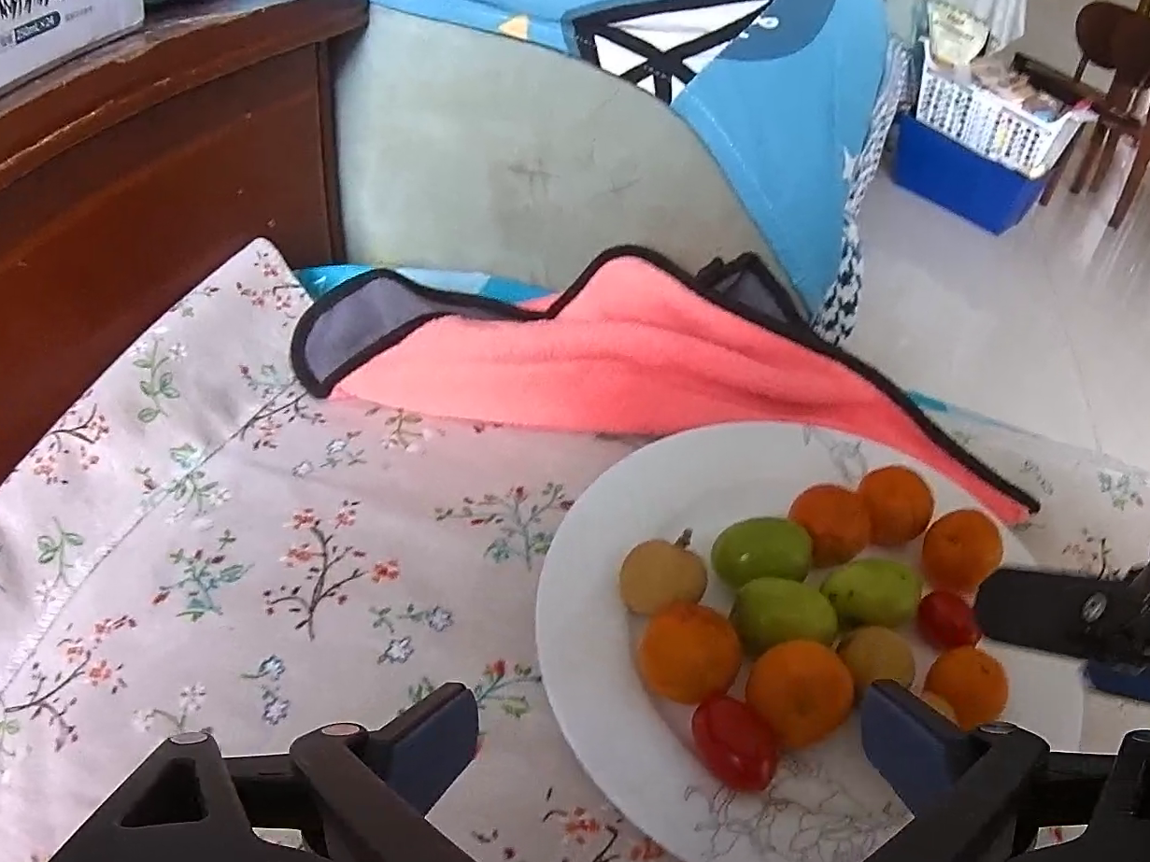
In this gripper camera view, is the red cherry tomato @ (x=734, y=742) too wide to fit between fingers that open to 1.9 cm?
A: No
B: Yes
B
Relative to where the red cherry tomato @ (x=734, y=742) is in the frame, is the white plate @ (x=595, y=523) up or down?
A: up
B: down
A
